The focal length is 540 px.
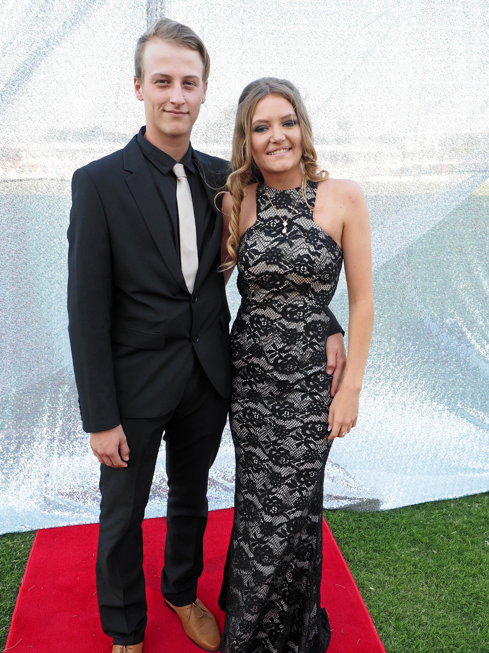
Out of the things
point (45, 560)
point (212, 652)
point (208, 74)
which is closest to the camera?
point (208, 74)

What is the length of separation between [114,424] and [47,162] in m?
1.44

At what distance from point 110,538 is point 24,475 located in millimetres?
1267

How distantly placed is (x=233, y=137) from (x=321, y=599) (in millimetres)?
1824

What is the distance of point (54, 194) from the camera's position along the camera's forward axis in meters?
2.54

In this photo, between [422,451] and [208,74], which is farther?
[422,451]

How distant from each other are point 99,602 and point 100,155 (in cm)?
188

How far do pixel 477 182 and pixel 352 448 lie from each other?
5.31 feet

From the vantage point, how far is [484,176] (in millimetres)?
2955

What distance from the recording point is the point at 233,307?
9.64 feet

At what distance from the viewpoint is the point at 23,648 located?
77.2 inches

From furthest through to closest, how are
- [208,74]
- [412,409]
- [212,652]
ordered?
1. [412,409]
2. [212,652]
3. [208,74]

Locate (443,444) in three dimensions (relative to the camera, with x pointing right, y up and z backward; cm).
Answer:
(117, -69, -320)

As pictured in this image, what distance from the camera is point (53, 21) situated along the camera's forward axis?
7.57ft

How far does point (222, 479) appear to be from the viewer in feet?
9.93

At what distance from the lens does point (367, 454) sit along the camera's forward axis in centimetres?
313

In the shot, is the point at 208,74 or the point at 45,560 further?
the point at 45,560

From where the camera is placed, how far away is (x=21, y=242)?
100 inches

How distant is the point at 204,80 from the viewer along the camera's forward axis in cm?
172

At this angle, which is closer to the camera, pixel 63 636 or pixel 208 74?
pixel 208 74

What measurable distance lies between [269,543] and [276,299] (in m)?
0.78

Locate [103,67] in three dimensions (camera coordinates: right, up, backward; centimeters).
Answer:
(-62, 114, -240)

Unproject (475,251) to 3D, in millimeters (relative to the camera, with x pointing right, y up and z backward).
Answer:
(1287, 419, -3035)
